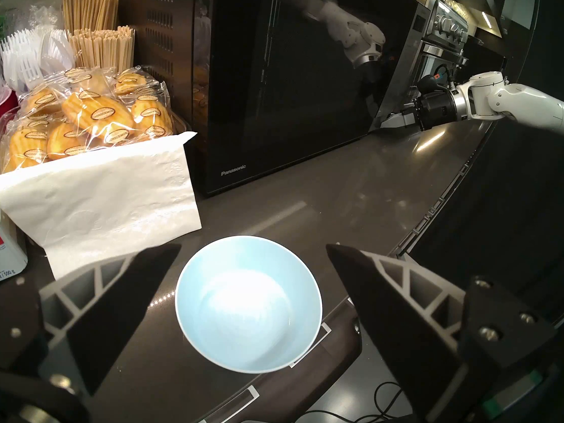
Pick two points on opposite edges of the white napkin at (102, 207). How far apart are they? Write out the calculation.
Actual span ≈ 16.3 cm
Edges: (20, 228), (191, 185)
Apparent span = √((191 - 20)² + (228 - 185)²) = 176 px
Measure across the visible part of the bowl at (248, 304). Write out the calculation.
Actual span ≈ 11.9 cm
Edges: (179, 276), (318, 332)
Apparent span = √((318 - 179)² + (332 - 276)²) = 150 px
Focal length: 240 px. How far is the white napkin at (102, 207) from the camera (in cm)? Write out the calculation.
Distance = focal length × actual span / apparent span = 240 × 16.3 / 176 = 22.2 cm
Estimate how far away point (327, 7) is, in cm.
26.5
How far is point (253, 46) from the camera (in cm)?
23.8
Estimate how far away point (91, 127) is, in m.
0.226
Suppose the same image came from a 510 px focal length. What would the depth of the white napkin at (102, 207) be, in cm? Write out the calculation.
Distance = focal length × actual span / apparent span = 510 × 16.3 / 176 = 47.2 cm
